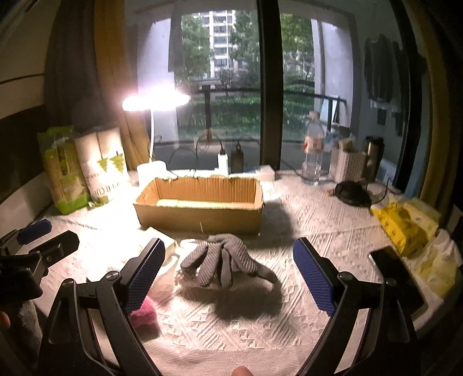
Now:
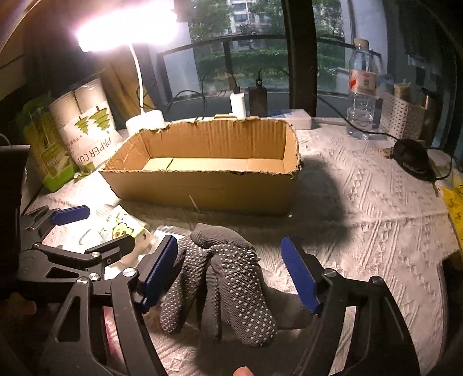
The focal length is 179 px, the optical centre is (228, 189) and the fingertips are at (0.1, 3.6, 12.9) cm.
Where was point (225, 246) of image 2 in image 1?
[230, 240]
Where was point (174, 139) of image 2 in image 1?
[180, 187]
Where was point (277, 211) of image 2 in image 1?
[251, 231]
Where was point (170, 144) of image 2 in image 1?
[177, 190]
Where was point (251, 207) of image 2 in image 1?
[236, 229]
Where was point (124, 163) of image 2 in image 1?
[145, 200]
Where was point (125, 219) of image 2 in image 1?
[158, 235]
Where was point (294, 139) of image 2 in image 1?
[261, 191]
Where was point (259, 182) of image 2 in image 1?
[242, 213]
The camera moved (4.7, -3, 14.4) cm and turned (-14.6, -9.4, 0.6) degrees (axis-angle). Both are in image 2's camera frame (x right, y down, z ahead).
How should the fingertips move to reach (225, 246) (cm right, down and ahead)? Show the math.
Same point in image 1: (230, 240)
Lens distortion: small
Without the rotation = (230, 240) rotated by (14.6, 9.4, -0.6) degrees = (259, 193)
Parallax in y = 193 - 246 = -53 px
Pixels from centre = 193 - 189 = 4 px
Depth = (focal length × move down - pixels from centre × move ahead) / parallax = (179 × (-3) - 4 × 14.4) / (-53) = (-537 - 57.6) / (-53) = -594.6 / (-53) = 11.2 cm
Right of the camera ≈ -0.2 cm
Down from the camera ≈ 3.8 cm
From the fingertips = (right, down, depth) - fingertips = (-0.2, 3.8, 11.2) - (0.1, 3.6, 12.9) = (-0.3, 0.2, -1.7) cm
Between the fingers? yes
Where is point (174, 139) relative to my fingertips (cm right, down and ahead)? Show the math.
Same point in image 1: (180, 187)
Lens distortion: too large to triangulate
Estimated depth ≈ 29.4 cm
Right of the camera ≈ -9.6 cm
Down from the camera ≈ -8.6 cm
From the fingertips = (right, down, depth) - fingertips = (-9.6, -8.6, 29.4) - (0.1, 3.6, 12.9) = (-9.7, -12.2, 16.5) cm
Between the fingers? no
